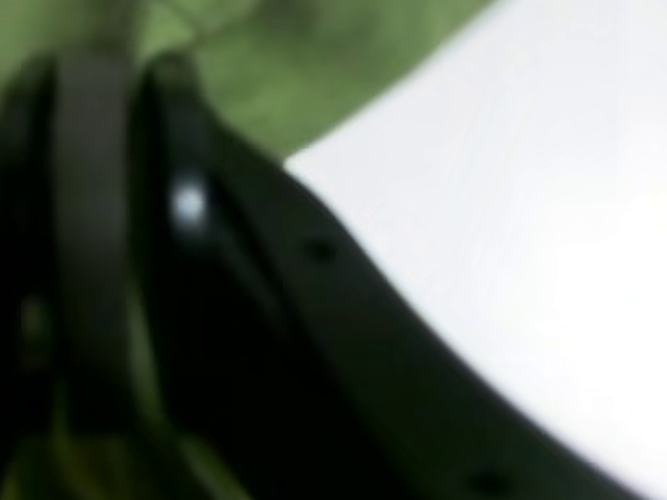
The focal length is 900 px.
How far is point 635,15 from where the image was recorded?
0.218m

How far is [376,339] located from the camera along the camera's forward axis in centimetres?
7.5

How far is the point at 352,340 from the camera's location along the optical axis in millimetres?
75

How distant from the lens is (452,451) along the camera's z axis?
2.58 inches
